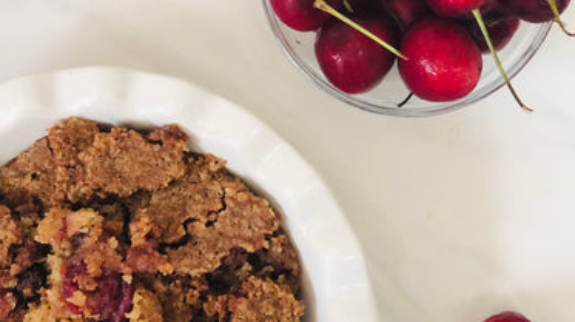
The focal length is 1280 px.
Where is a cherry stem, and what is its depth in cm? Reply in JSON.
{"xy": [497, 59], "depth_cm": 37.0}
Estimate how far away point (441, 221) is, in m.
0.421
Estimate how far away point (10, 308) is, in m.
0.373
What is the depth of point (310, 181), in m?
0.375
